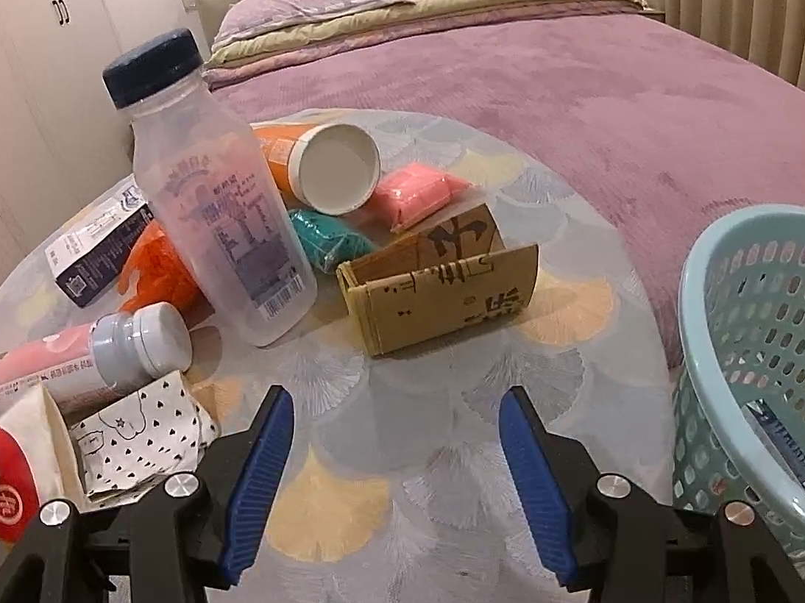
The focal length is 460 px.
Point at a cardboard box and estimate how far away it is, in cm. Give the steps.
Pixel: (447, 277)
Endpoints: (351, 315), (536, 244)
Apparent span = √((536 - 351)² + (315 - 244)²) = 198 px
Actual span ≈ 8.2 cm
Depth = focal length × actual span / apparent span = 460 × 8.2 / 198 = 19.1 cm
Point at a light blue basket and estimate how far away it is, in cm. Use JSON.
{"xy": [775, 340], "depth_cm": 31.3}
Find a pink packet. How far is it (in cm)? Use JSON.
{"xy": [415, 190], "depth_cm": 26.9}
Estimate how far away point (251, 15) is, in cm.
138.1
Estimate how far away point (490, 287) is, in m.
0.19
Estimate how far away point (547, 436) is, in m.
0.10
